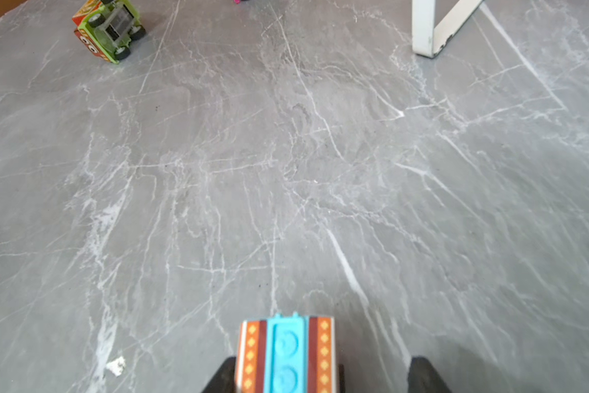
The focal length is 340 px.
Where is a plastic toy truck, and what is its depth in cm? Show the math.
Location: (108, 18)
Edge pixels: (88, 48), (132, 4)
Size in pixels = √((132 − 88)² + (48 − 4)²) = 62 px
Physical size ≈ 4.6 cm
Distance = focal length × physical size ÷ size in pixels = 340 × 4.6 ÷ 62 = 25.2 cm
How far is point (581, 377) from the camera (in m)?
0.10
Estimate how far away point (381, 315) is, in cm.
11.8
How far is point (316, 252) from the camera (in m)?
0.14
